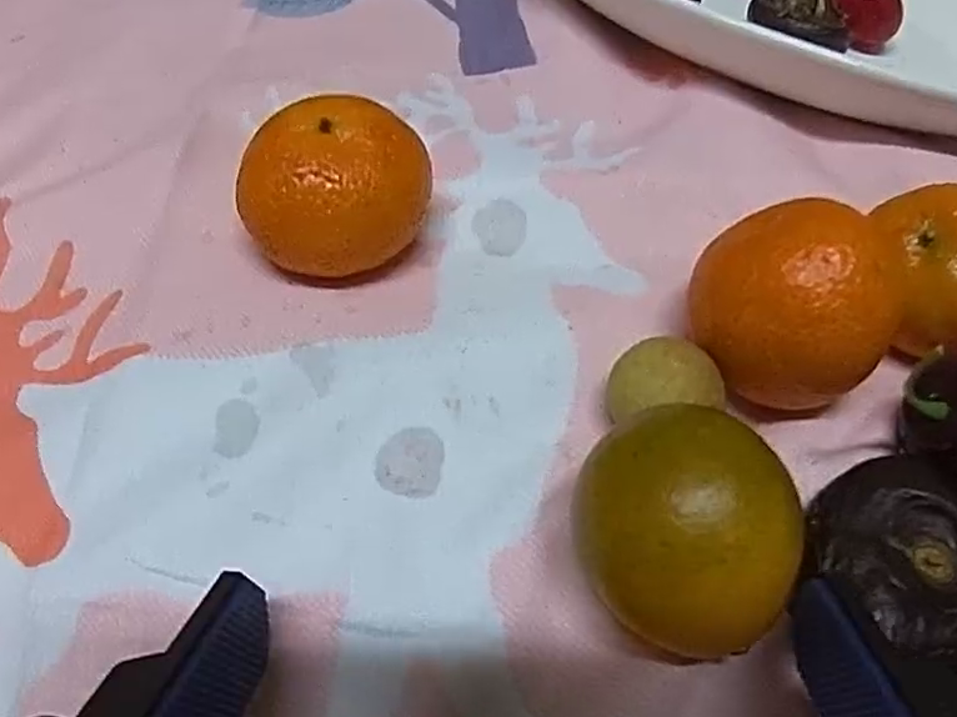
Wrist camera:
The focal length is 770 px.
Operator: Claim one: the orange near 335,171 sits left of the dark passion fruit near 890,527. Claim two: the orange near 335,171 sits right of the dark passion fruit near 890,527. Which claim is true, the first claim or the second claim?
Robot: The first claim.
Operator: If I tell a helper to swap the orange near 335,171 with the dark passion fruit near 890,527, in which direction would they carry the dark passion fruit near 890,527 across the image, left or right?
Robot: Left.
